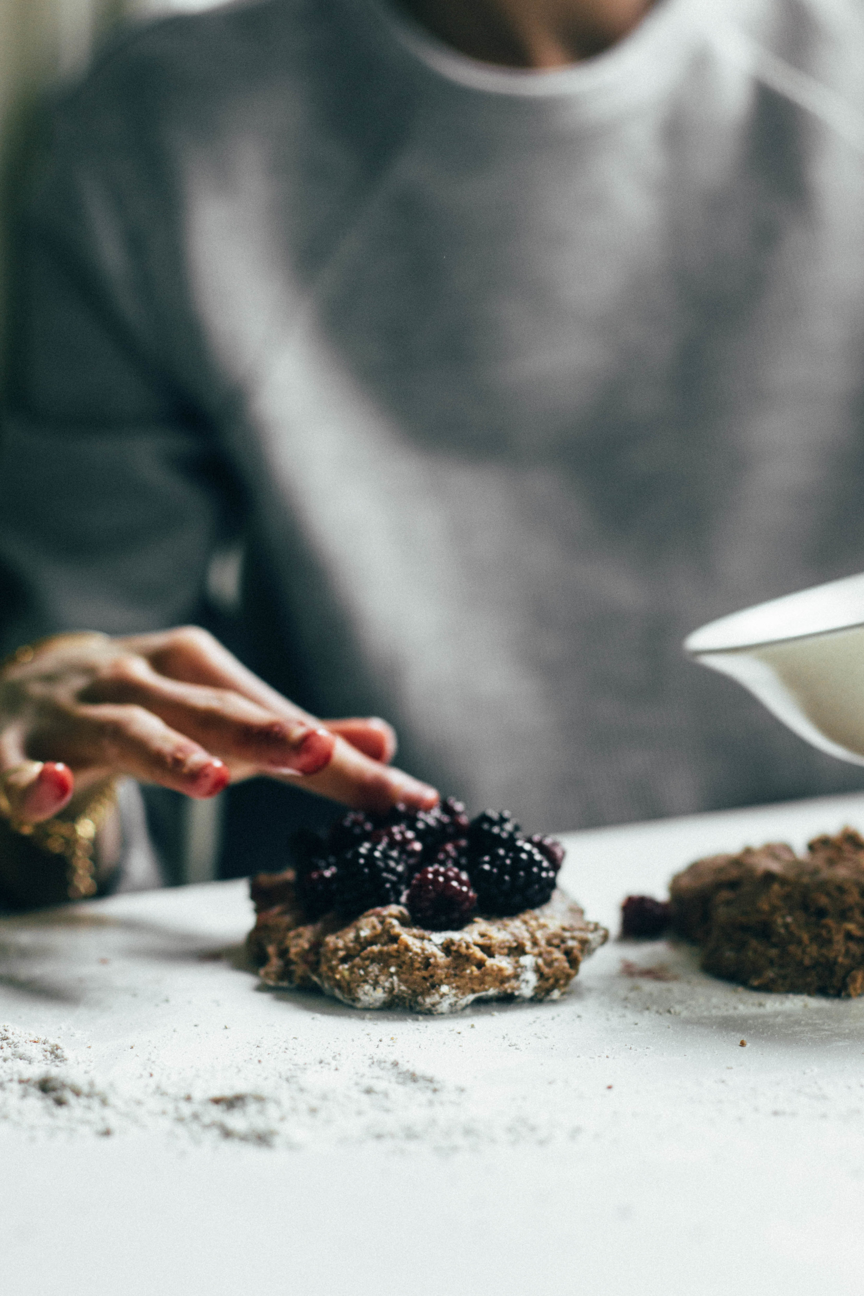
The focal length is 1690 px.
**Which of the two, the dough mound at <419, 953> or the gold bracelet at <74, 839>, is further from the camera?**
The gold bracelet.

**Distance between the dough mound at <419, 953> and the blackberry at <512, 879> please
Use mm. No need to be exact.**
~37mm.

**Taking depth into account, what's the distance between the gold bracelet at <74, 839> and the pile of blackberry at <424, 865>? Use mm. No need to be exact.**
~165mm.

